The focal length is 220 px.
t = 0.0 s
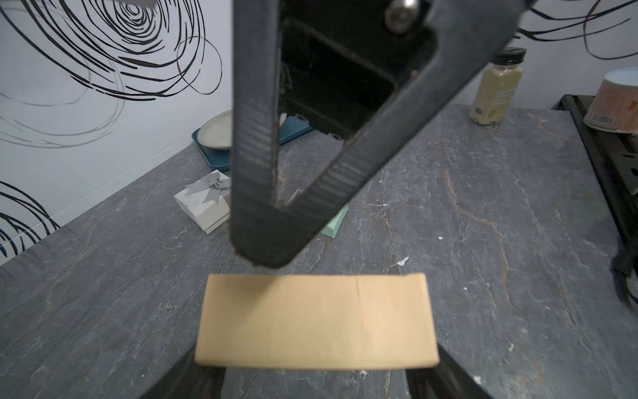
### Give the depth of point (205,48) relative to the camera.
0.553m.

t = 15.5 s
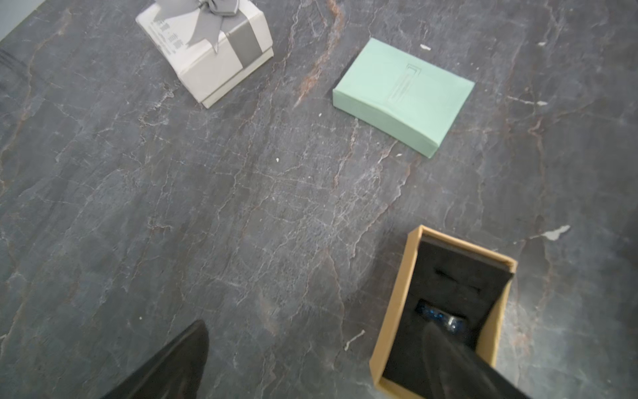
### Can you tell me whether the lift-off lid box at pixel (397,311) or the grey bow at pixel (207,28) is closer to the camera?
The lift-off lid box.

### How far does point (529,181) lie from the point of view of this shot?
0.144m.

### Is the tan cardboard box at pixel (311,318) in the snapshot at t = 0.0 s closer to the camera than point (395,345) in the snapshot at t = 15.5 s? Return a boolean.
True

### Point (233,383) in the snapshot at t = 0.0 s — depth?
0.189m.

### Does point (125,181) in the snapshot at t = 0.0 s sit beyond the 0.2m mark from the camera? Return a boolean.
True

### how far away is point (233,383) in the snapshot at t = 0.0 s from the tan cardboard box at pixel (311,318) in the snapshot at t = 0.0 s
0.172m.

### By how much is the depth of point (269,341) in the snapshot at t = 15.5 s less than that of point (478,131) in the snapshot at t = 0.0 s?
0.265m.

